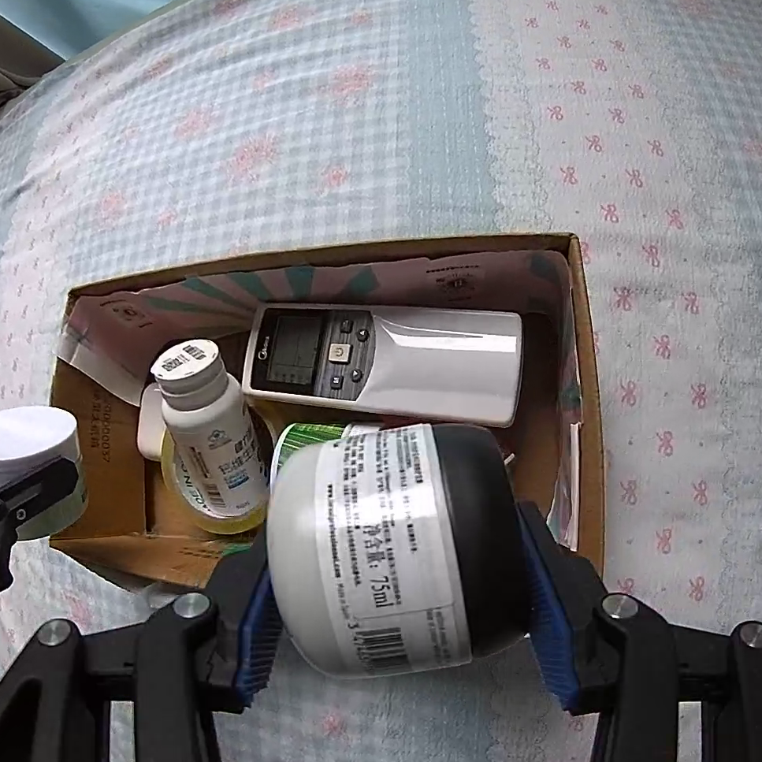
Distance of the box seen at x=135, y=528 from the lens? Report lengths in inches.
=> Approx. 12.3 inches.
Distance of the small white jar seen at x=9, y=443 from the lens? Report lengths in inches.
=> Approx. 7.0 inches.
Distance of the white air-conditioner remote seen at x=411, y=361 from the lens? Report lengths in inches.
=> Approx. 9.8 inches.
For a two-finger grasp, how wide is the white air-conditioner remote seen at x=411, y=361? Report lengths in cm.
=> Approx. 5.6 centimetres.
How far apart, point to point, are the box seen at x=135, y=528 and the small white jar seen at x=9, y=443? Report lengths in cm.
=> Approx. 15.4 centimetres.
